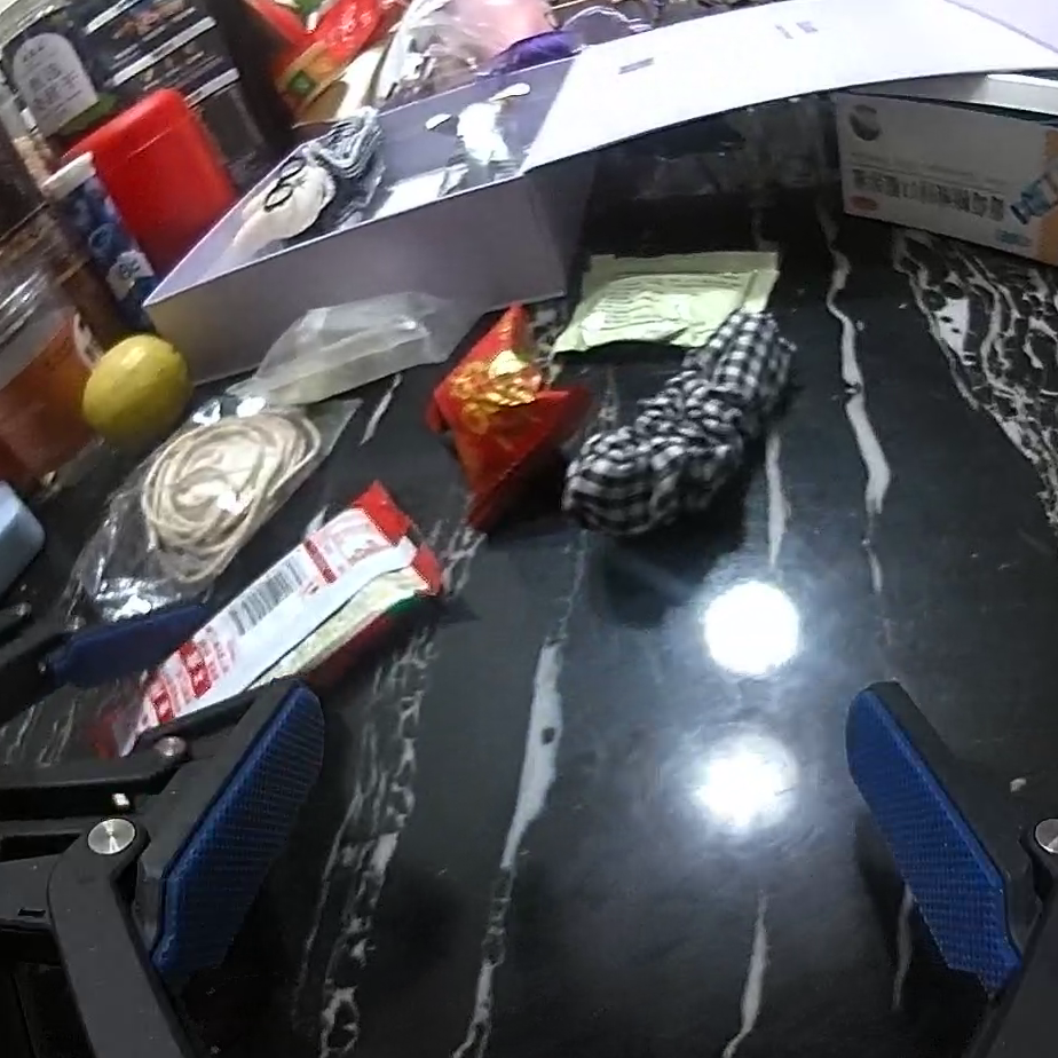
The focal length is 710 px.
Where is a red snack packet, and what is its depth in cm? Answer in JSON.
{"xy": [500, 410], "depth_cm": 20.3}
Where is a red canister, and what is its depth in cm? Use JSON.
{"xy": [157, 162], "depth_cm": 34.7}
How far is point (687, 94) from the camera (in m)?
0.25
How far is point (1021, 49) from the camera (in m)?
0.20
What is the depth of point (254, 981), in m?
0.13
